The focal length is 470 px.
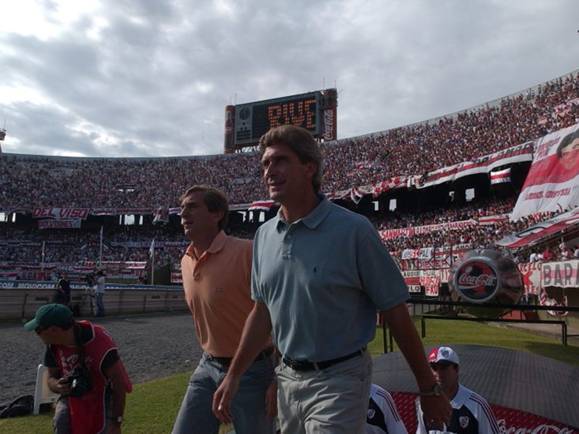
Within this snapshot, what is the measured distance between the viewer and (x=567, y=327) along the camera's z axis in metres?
12.1

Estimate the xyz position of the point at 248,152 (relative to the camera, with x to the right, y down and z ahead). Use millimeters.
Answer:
(-4288, -6781, 49594)

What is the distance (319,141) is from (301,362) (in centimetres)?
4351

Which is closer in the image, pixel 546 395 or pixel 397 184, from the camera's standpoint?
pixel 546 395

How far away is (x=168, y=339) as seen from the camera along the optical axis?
37.8ft

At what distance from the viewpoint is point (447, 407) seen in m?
1.83

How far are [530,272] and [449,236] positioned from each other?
1224cm

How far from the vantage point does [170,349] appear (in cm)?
1007

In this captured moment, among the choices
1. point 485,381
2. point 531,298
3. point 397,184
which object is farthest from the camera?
point 397,184

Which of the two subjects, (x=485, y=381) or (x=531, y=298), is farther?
(x=531, y=298)

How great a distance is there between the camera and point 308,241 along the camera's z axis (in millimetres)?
2010

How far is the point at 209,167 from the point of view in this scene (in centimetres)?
4900

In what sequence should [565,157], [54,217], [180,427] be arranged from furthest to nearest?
[54,217]
[565,157]
[180,427]

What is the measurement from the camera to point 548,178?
1941cm

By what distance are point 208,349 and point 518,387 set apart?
6.82 feet

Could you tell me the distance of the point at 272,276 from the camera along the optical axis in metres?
2.11

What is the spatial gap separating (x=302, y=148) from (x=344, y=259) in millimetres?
570

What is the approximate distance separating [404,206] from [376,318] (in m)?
35.9

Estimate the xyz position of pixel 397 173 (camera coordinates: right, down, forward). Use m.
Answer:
(7.61, -3.11, 33.41)

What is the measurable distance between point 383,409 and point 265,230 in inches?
59.0

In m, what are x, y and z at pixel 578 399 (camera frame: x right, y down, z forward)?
(1.91, 1.21, 3.13)

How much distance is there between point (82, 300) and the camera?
16453 millimetres

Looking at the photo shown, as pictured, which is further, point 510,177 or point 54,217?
point 54,217
